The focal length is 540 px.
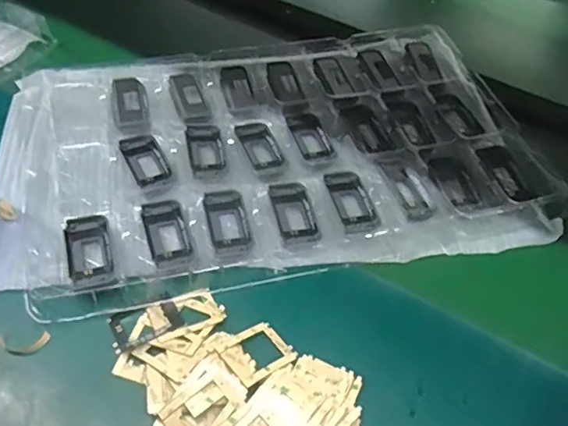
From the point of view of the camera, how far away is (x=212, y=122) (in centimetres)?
57.0

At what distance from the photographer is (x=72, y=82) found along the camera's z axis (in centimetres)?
59.3

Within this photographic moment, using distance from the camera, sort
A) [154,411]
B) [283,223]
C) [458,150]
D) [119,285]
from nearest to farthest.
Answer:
[154,411] < [119,285] < [283,223] < [458,150]

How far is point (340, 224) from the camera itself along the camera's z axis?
1.638 ft

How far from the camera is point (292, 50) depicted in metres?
0.66

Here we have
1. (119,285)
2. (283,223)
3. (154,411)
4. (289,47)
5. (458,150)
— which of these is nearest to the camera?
(154,411)

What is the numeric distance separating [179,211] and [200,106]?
15.0cm

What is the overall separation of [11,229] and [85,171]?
0.09 metres

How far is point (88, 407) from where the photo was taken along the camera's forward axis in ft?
1.27

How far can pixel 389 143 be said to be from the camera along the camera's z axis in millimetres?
578

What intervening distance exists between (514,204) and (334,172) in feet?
0.57

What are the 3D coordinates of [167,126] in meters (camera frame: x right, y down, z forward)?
(-0.122, -0.091, 0.561)

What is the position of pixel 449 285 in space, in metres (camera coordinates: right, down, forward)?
(0.154, 0.068, 0.509)

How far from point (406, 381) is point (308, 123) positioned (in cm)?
29.2

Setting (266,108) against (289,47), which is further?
(289,47)

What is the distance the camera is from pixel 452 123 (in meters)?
0.61

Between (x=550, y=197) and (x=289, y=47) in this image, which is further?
(x=289, y=47)

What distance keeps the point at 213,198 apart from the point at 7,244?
0.18 meters

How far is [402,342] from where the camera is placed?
431 millimetres

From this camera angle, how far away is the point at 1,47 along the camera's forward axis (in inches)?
23.32

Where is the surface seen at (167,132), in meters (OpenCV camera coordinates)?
(-0.121, -0.084, 0.554)

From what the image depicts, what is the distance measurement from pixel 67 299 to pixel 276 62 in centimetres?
37.5
